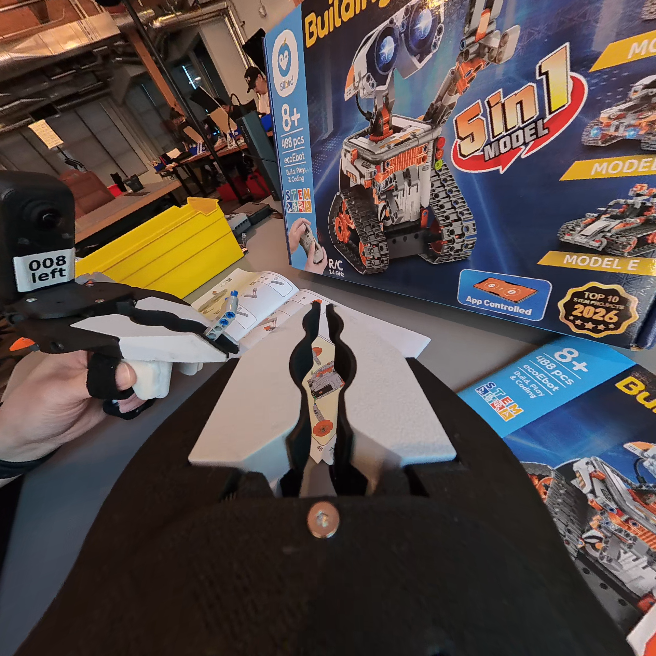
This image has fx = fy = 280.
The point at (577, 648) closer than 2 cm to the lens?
No
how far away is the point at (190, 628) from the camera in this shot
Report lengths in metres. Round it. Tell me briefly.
Relative to the camera, the point at (190, 628) sits at a depth of 0.04 m.
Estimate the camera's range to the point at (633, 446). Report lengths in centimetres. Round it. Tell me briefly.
Measured from the camera, the point at (633, 446) is 13 cm away.
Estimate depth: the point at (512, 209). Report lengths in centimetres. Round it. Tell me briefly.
From where the picture was taken, the point at (512, 209) is about 16 cm away.
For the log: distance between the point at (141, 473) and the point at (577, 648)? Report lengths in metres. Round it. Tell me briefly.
The point at (141, 473) and the point at (577, 648) sit about 0.08 m from each other.
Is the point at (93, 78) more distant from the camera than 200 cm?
Yes
